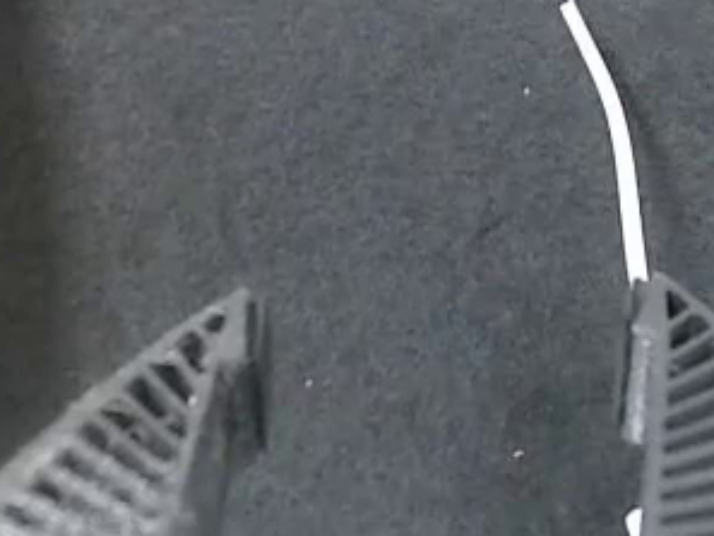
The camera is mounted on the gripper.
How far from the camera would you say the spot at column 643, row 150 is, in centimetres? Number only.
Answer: 22.0
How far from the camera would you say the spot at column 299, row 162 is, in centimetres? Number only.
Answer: 22.9
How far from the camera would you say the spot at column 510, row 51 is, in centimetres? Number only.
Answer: 23.7
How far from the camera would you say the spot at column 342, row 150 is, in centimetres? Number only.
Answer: 22.9
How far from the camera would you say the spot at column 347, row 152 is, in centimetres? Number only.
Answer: 22.8
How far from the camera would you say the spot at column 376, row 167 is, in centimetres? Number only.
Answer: 22.6
